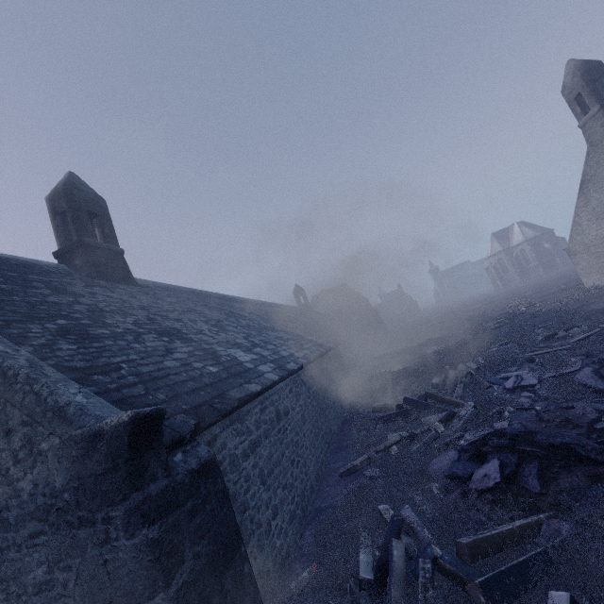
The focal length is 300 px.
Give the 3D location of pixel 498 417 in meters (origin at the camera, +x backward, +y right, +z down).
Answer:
(-6.98, 4.55, 2.67)

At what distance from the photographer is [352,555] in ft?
13.6

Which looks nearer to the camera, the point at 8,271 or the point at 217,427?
the point at 217,427

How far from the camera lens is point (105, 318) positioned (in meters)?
6.77

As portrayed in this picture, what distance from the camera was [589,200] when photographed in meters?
19.3

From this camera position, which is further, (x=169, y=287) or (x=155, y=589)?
(x=169, y=287)

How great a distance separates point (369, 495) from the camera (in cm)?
554

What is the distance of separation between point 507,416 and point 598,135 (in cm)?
1992

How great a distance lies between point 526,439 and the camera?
191 inches

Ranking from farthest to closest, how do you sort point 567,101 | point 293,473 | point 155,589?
point 567,101, point 293,473, point 155,589

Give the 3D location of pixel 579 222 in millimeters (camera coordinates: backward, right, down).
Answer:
(-20609, 18967, -5442)

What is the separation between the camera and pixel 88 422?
296cm

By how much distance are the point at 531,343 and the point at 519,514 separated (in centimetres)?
1000

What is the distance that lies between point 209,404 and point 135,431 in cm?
196

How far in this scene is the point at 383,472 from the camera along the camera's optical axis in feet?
20.1

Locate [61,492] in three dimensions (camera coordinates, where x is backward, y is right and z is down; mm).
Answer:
(-2930, -2330, 1845)

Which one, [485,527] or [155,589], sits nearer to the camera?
[155,589]

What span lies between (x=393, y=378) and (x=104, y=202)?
51.7ft

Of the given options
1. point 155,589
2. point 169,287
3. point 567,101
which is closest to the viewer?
point 155,589

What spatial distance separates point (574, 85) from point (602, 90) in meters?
1.38

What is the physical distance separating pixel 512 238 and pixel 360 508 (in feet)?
245

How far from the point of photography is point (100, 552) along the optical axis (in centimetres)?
277

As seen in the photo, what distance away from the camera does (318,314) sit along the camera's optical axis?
1646 inches
